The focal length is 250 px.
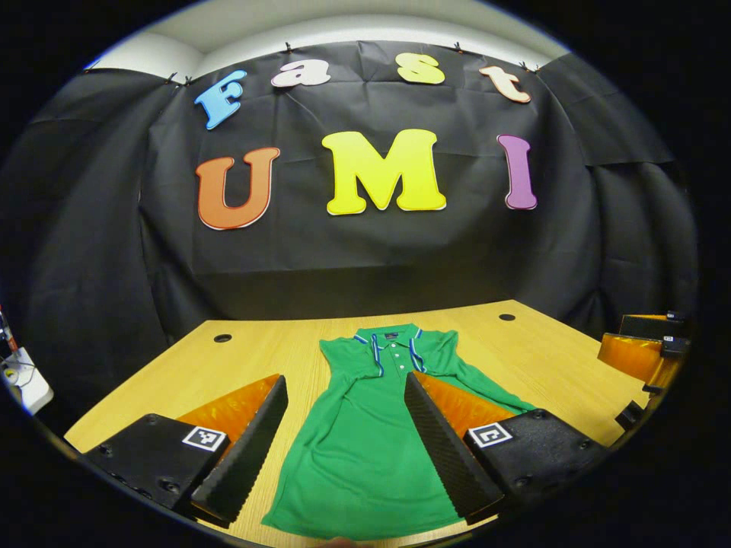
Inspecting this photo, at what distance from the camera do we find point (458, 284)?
2.363 ft

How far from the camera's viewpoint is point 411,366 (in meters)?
0.43

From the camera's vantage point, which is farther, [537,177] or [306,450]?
[537,177]

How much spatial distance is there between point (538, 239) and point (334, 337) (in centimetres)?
70.8

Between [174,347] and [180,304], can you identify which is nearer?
[174,347]

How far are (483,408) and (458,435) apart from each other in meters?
0.03

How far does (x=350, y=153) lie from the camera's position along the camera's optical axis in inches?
25.50

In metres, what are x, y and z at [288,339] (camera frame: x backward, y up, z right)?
(-0.576, -0.188, -0.195)

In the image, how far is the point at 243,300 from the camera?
0.69 meters

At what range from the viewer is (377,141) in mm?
642

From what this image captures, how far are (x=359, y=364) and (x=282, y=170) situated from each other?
64.5 cm

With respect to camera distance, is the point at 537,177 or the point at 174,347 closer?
the point at 174,347

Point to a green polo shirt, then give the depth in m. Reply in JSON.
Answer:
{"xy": [358, 449], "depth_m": 0.237}

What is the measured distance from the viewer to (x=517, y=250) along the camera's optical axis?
26.34 inches

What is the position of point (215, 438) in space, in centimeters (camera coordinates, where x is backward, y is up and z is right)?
(-5.6, -6.8, -5.3)

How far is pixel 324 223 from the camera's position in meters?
0.68

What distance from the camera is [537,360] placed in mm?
381

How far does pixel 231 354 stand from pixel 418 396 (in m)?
0.51

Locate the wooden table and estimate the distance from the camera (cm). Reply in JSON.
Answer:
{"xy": [205, 365], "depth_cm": 41.4}
